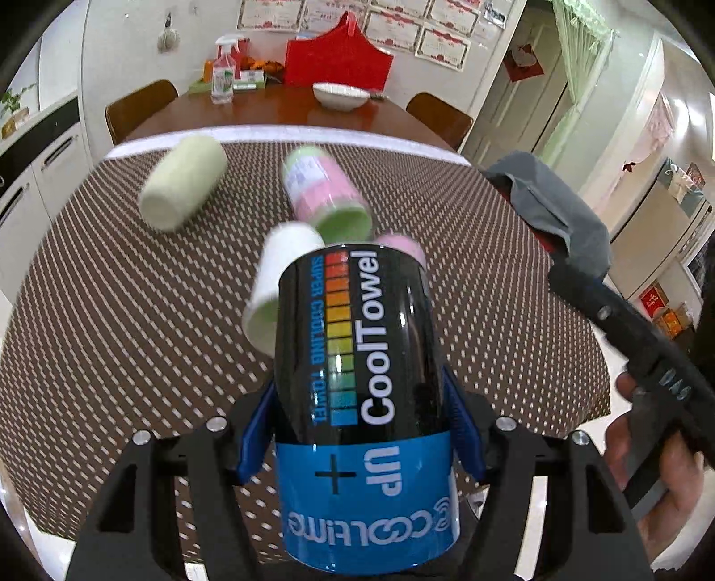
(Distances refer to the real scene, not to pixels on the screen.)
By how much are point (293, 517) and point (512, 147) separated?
2509 mm

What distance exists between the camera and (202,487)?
0.05 m

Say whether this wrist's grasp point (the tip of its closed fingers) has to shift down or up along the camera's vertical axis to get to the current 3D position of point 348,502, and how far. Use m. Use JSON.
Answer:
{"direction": "down", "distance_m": 0.020}

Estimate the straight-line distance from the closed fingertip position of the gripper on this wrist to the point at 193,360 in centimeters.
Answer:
12.8

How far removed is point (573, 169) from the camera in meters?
1.41

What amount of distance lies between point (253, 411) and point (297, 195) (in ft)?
0.69

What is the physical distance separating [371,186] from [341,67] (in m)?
0.85

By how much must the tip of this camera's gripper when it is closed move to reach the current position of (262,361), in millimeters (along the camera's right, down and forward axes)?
(-70, 11, 57)

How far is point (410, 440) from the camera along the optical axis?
68 millimetres

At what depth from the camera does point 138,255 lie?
208 mm

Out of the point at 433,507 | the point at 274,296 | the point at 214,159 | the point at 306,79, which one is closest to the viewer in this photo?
the point at 433,507

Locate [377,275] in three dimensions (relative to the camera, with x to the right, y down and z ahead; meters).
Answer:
(0.006, -0.007, 0.087)

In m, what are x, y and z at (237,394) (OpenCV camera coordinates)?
(-0.084, 0.066, 0.167)

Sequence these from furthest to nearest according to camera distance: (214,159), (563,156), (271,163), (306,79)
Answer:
(563,156) → (306,79) → (271,163) → (214,159)

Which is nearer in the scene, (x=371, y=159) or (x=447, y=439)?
(x=447, y=439)

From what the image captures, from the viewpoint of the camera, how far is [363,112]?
0.66 meters

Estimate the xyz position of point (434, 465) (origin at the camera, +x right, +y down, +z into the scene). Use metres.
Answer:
(0.022, 0.049, 0.068)

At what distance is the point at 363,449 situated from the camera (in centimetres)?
6.5

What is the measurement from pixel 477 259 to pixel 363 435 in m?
0.31

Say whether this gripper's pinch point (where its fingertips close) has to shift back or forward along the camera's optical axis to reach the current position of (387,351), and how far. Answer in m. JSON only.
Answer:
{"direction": "back", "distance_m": 0.054}

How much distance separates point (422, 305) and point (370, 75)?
1163mm

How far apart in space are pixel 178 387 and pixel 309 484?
146 millimetres

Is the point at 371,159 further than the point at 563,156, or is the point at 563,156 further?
the point at 563,156

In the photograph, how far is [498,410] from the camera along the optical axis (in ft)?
0.67

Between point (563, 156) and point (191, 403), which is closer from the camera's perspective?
point (191, 403)

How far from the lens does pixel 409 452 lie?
0.219 ft

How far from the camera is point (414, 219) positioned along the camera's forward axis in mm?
346
